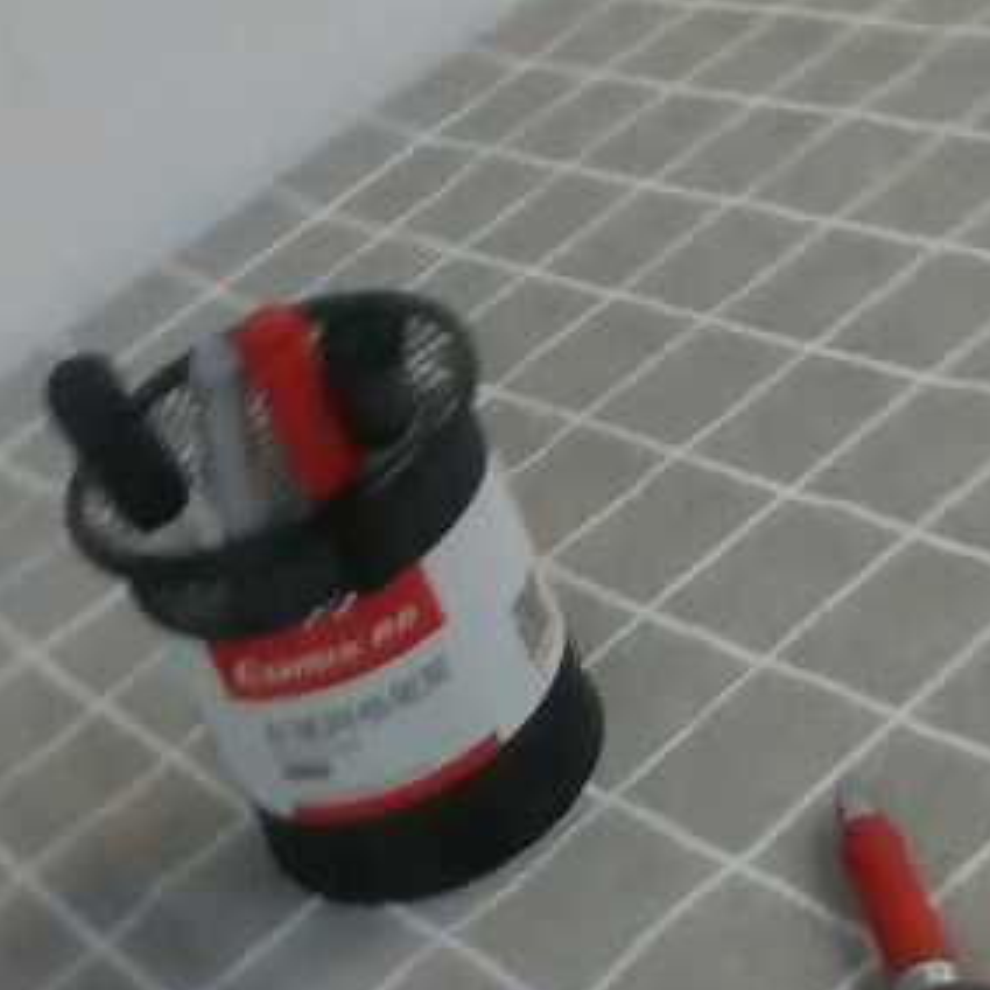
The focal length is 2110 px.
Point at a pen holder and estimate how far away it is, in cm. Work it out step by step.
Position in the image: (369, 652)
Edges: (201, 710), (515, 513)
Span in pixels = sqrt((515 - 201)^2 + (710 - 513)^2) = 371 px
True span: about 7.8 cm
Distance from the camera = focal length * true span / span in pixels = 2110 * 7.8 / 371 = 44.4 cm
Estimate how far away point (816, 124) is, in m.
0.64
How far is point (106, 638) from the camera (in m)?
0.59
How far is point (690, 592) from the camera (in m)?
0.50
